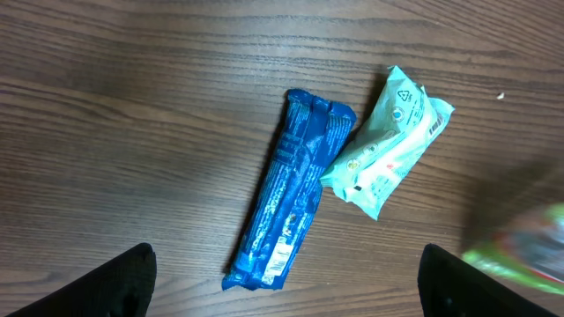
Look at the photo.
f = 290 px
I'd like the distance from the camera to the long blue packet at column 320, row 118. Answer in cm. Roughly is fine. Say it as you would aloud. Twenty-four centimetres.
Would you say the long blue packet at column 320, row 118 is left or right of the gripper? Right.
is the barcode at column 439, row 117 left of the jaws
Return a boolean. False
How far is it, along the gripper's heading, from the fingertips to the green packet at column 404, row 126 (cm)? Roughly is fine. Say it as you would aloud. Fifteen centimetres.
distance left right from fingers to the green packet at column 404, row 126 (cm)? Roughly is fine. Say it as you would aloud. Ten centimetres to the right.
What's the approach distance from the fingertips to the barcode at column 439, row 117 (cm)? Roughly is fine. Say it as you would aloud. Seventeen centimetres.
